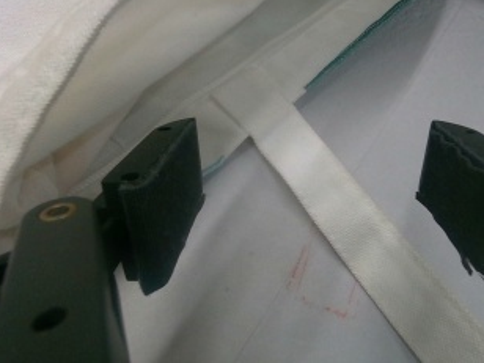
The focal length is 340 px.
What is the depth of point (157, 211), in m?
0.078
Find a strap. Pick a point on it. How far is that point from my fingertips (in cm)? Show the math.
Where the fingertips would meet: at (304, 159), depth ≈ 10.8 cm
Strap: at (445, 337), depth ≈ 12.1 cm
Ahead = object depth - fingertip depth = 12.1 - 10.8 = 1.3 cm
Right of the fingertips ≈ 5.1 cm
Down from the fingertips ≈ 6.3 cm
Total distance = √(ahead² + right² + down²) = √(1.3² + 5.1² + 6.3²) = 8.2 cm
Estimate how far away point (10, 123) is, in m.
0.093
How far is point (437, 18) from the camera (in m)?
0.196
